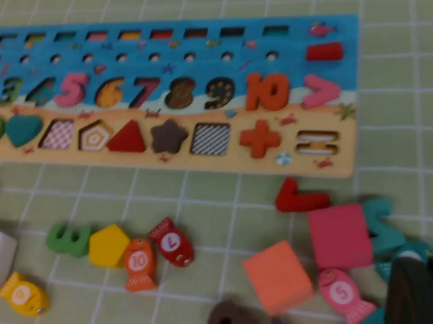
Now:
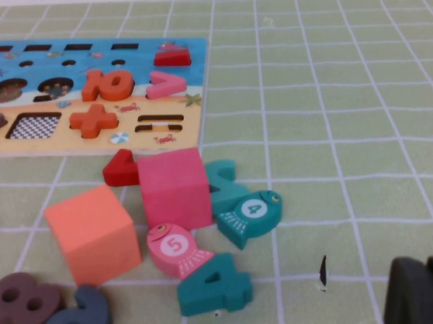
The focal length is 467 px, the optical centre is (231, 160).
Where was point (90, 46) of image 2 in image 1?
[243, 30]
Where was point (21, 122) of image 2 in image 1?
[198, 131]
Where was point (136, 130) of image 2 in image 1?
[297, 149]
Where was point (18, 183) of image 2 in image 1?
[207, 202]
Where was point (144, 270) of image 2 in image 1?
[316, 303]
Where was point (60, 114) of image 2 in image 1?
[229, 125]
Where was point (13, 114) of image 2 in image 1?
[191, 124]
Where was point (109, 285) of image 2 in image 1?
[289, 313]
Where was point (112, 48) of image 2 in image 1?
[264, 33]
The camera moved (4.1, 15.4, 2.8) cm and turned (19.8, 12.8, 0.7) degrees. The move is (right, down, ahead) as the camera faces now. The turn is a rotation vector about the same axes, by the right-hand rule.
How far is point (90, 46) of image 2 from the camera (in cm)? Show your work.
Same point in image 1: (243, 30)
Lens distortion: small
Without the rotation = (243, 30) rotated by (-19.8, -12.8, -0.7) degrees = (137, 195)
Disparity in y = 195 - 46 = 149 px
Pixels from centre = 195 - 160 = 35 px
Depth = (focal length * move down - pixels from centre * move ahead) / disparity = (467 * 15.4 - 35 * 2.8) / 149 = (7191.8 - 98) / 149 = 7093.8 / 149 = 47.6 cm
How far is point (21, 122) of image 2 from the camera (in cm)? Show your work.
Same point in image 1: (198, 131)
Lens distortion: small
Without the rotation = (198, 131) rotated by (-19.8, -12.8, -0.7) degrees = (86, 300)
Disparity in y = 300 - 122 = 178 px
Pixels from centre = 300 - 160 = 140 px
Depth = (focal length * move down - pixels from centre * move ahead) / disparity = (467 * 15.4 - 140 * 2.8) / 178 = (7191.8 - 392) / 178 = 6799.8 / 178 = 38.2 cm
